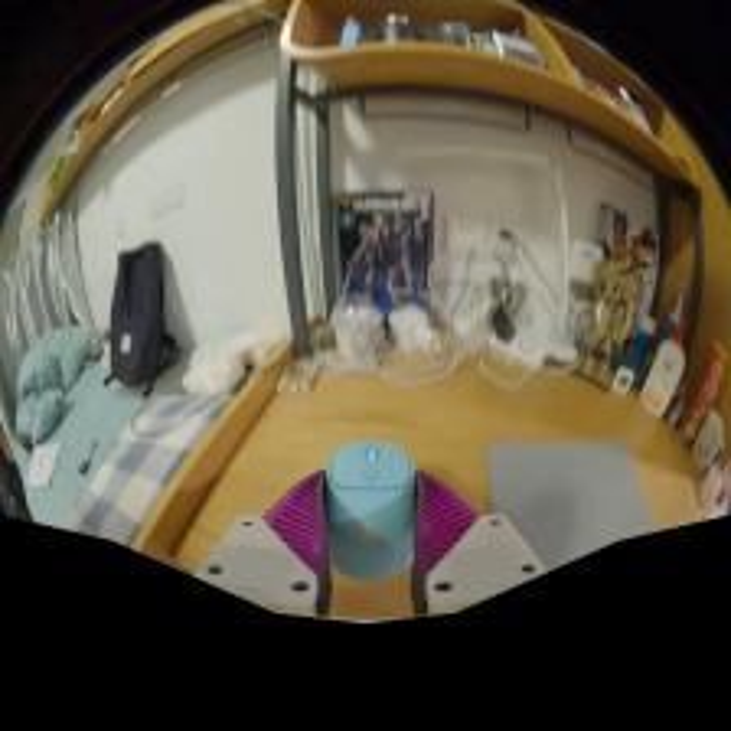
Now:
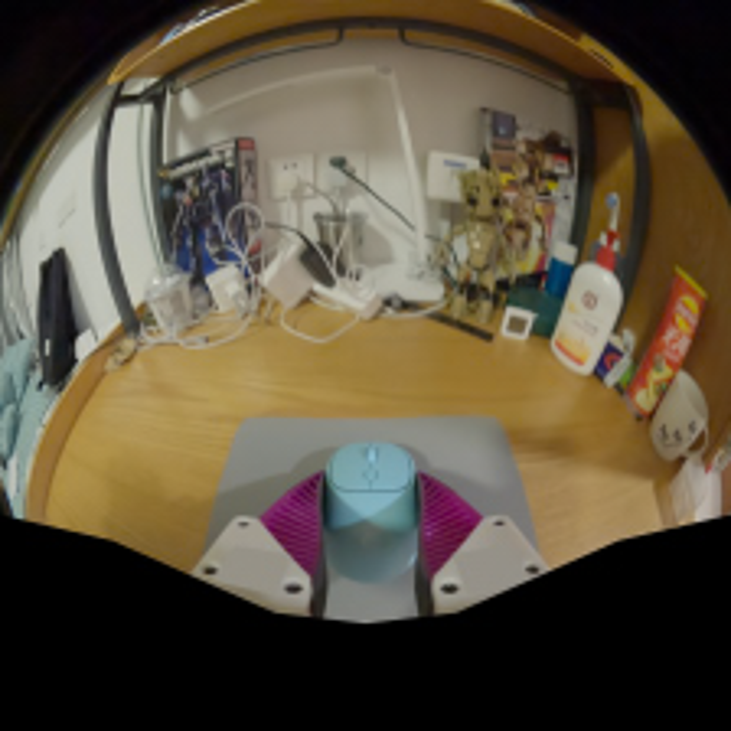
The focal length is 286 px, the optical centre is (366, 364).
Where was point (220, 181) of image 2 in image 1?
[413, 228]
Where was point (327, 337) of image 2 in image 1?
[515, 384]
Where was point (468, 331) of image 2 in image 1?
[594, 385]
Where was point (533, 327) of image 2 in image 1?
[632, 383]
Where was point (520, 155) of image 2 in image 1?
[628, 248]
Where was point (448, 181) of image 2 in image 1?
[583, 265]
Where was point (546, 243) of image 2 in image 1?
[636, 317]
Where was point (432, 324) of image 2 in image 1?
[573, 379]
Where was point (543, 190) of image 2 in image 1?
[638, 276]
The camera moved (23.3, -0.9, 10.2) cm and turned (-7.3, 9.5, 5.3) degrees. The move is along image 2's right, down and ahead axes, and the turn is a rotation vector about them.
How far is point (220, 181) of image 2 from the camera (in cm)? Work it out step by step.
Same point in image 1: (413, 228)
Lens distortion: too large to triangulate
Estimated depth ≈ 36.3 cm
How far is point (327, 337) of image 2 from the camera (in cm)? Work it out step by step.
Same point in image 1: (515, 384)
Lens distortion: too large to triangulate
Estimated depth ≈ 38.2 cm
